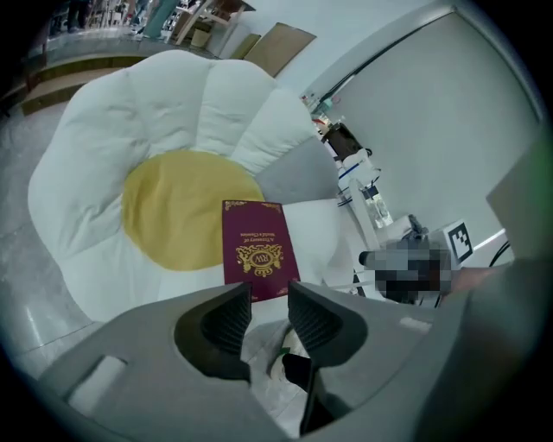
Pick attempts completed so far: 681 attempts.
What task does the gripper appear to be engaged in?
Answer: Apparently reaching for a book
In the actual world, pixel (263, 222) is how far from pixel (215, 263)? Roughly is fine.
Answer: 14 cm
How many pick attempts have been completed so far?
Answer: 681 attempts
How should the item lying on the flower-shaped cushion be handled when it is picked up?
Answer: It should be gripped firmly but gently by its edges so that the cover is not bent or scratched.
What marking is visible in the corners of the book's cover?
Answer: The corners of the cover bear gold-coloured ornamental designs.
